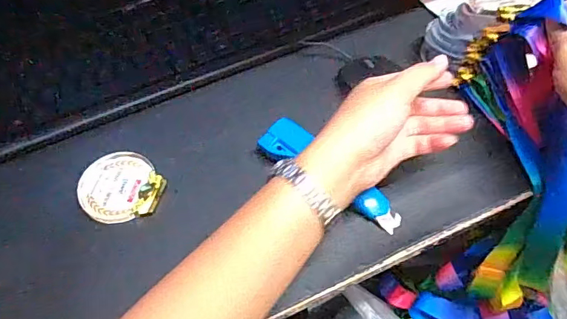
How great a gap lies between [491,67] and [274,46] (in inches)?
8.68

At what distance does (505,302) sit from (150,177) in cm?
45.4

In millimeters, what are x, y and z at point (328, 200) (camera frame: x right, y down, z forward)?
(30, 27, 315)

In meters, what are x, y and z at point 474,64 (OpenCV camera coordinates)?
(0.185, -0.093, 0.465)

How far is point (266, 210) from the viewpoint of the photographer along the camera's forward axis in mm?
308

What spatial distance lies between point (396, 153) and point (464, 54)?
6.31 inches

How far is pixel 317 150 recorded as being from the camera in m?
0.324

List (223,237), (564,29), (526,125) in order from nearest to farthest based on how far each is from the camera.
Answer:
(223,237), (564,29), (526,125)

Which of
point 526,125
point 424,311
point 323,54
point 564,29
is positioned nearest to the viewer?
point 564,29

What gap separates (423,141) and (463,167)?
0.265ft

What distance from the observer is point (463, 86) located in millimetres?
481

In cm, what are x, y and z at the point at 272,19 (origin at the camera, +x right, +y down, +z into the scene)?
(-1.2, -15.6, 53.4)

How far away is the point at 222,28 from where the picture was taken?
52.2 centimetres

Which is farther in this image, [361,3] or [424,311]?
[424,311]

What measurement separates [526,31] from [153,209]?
0.353 meters

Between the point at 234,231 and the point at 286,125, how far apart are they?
0.558 ft

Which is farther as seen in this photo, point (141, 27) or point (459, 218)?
point (141, 27)

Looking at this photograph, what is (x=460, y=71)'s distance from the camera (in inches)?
18.82

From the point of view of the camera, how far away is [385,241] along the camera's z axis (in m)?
0.406

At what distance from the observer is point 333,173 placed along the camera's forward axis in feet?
1.046

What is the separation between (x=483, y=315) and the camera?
24.70 inches

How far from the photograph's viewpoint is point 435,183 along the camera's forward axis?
433 mm

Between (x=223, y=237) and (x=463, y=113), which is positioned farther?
(x=463, y=113)
